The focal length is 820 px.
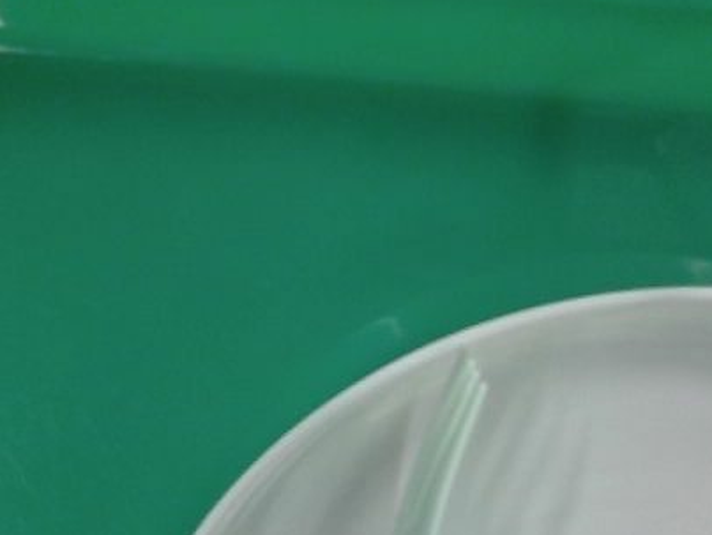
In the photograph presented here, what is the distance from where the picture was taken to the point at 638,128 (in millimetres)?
137

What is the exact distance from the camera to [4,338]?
0.151 m

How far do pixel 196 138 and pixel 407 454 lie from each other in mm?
66

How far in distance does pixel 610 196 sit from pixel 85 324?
0.095 meters

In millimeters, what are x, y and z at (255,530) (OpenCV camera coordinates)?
(-18, 47, 145)

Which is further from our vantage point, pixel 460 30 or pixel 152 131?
pixel 152 131

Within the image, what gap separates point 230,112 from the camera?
14.2 centimetres

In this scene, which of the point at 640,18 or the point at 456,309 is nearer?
the point at 640,18

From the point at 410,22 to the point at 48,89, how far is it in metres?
0.064

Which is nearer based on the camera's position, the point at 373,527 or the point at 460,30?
the point at 460,30

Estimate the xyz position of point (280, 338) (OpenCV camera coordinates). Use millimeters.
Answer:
(-14, 13, 147)

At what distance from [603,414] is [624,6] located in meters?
0.068

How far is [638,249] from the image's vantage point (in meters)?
0.140

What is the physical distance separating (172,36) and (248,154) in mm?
22

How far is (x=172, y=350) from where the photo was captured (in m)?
0.148

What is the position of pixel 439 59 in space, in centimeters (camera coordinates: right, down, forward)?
(1.3, -3.3, 13.1)

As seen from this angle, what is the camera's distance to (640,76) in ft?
0.421

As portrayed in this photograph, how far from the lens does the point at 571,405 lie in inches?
5.51

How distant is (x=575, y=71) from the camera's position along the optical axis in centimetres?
12.9

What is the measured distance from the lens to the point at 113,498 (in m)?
0.153

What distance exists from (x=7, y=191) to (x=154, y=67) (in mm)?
34
